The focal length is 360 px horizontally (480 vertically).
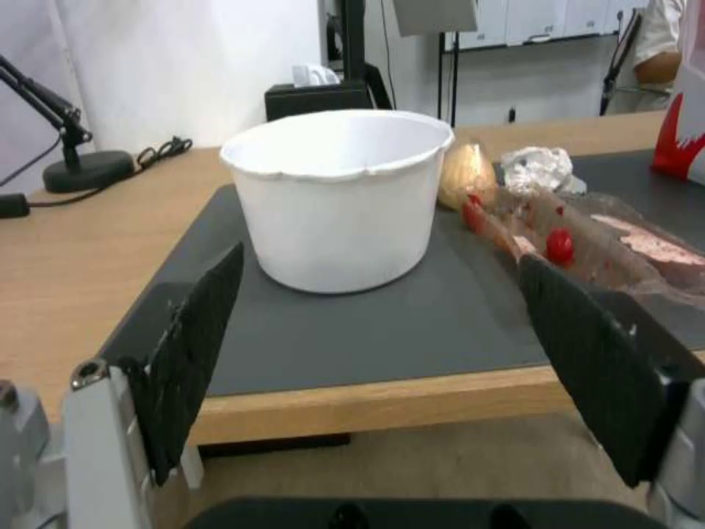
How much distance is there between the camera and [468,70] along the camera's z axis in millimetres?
2903

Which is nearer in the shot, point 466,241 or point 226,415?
point 226,415

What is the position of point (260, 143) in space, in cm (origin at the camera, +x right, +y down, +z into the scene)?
(-10.6, -10.5, 41.4)

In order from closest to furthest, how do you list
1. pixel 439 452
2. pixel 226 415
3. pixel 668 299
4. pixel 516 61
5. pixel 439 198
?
pixel 226 415 → pixel 668 299 → pixel 439 198 → pixel 439 452 → pixel 516 61

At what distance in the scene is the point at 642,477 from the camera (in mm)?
78

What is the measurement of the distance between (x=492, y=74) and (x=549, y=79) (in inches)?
19.54

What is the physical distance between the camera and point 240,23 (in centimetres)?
74.8

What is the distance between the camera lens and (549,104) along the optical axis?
3035mm

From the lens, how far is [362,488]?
1.07 meters

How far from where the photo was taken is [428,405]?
241 millimetres

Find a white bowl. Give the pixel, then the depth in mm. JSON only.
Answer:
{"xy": [337, 195], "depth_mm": 272}

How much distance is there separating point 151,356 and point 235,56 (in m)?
0.80

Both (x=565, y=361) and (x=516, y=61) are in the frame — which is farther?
(x=516, y=61)

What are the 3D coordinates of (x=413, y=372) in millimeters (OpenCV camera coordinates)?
(43, 57, 249)

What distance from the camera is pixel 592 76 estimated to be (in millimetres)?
2974

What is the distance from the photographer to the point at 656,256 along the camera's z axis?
29.6cm

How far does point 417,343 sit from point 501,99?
10.411 feet

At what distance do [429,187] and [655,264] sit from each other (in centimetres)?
19.0
